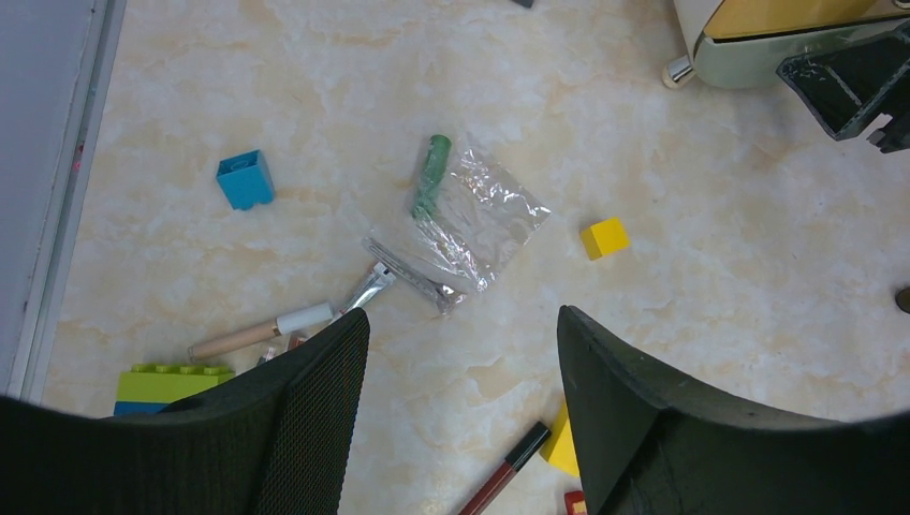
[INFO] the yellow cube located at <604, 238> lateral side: Right.
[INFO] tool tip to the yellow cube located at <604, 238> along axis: 16.0cm.
